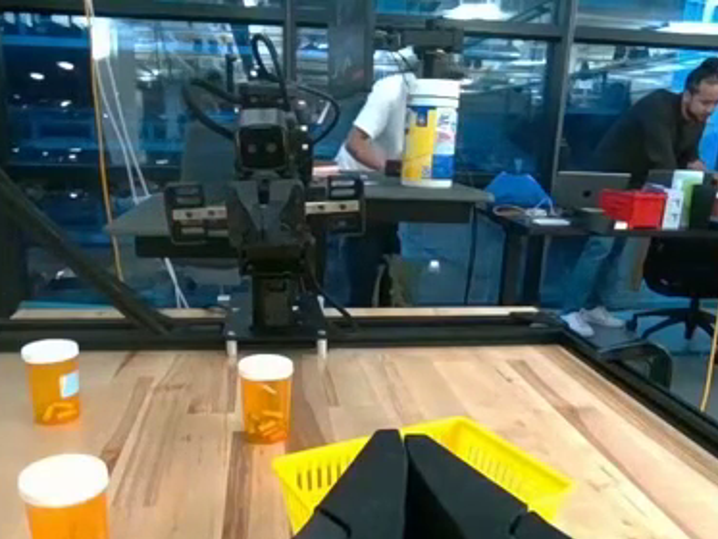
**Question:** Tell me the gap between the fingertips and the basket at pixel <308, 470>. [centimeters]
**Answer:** 29.1cm

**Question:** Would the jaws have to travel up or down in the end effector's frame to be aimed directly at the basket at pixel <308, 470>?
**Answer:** down

